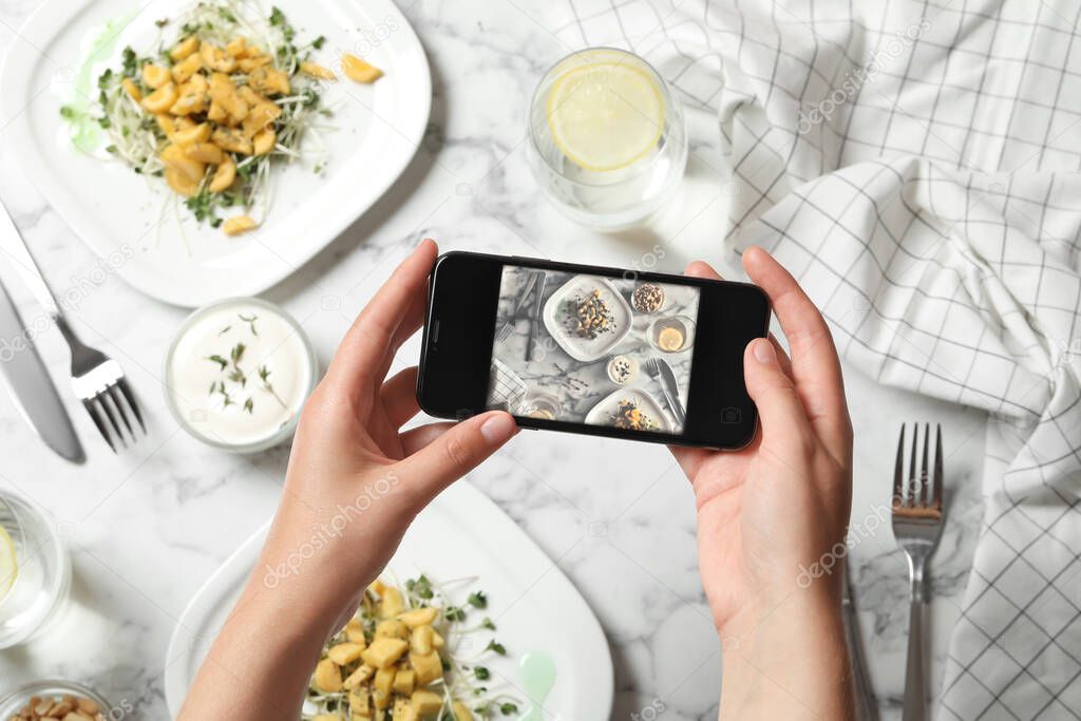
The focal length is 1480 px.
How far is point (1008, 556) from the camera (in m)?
0.746
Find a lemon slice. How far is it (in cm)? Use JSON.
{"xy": [605, 115], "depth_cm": 75.2}
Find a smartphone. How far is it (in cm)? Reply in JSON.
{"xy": [589, 349], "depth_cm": 66.5}
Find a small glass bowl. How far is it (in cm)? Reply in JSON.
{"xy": [285, 425], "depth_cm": 75.5}
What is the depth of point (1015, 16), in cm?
76.5
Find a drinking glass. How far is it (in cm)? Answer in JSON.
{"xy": [604, 182], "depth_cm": 75.6}
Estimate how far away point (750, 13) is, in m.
0.782
